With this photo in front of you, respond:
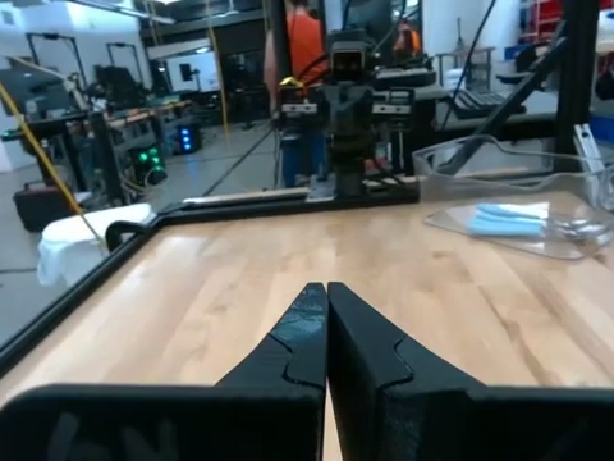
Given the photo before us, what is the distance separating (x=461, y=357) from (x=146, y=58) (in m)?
5.36

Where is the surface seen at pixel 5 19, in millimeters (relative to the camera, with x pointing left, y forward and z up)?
(3113, 4103, 2176)

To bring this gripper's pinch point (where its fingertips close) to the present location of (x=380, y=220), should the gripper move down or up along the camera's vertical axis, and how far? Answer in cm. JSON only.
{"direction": "up", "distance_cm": 3.6}

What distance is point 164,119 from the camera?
461.0cm

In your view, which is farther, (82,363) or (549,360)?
(82,363)

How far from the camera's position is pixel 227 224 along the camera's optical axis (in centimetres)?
76.2

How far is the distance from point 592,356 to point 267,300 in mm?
313

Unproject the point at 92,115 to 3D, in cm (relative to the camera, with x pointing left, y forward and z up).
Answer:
(169.6, 318.6, 90.6)

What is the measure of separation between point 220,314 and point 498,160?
560mm

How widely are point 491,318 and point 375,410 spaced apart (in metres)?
0.38

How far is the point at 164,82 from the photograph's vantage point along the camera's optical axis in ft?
16.05

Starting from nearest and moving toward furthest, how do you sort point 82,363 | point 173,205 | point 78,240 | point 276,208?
point 82,363
point 276,208
point 173,205
point 78,240

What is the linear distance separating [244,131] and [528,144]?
422.5cm

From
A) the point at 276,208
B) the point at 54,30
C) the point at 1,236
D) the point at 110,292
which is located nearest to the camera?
the point at 110,292

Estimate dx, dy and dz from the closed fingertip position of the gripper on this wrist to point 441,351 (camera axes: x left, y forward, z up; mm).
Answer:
(-114, 260, -87)

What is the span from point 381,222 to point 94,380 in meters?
0.47

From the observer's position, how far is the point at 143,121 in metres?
3.96

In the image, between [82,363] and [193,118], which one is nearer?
[82,363]

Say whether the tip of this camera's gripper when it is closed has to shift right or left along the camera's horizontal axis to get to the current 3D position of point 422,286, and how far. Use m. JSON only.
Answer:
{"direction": "right", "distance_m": 0.126}

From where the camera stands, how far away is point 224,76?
15.516ft

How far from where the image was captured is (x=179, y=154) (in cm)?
501.5

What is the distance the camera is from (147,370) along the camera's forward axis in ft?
1.28

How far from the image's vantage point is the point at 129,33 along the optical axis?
15.747 feet

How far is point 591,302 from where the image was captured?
41.0cm

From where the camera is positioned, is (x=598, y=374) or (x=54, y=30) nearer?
(x=598, y=374)

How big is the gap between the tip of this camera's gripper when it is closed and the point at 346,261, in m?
0.45

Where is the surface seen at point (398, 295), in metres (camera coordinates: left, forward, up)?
(-0.101, 0.465, -0.072)
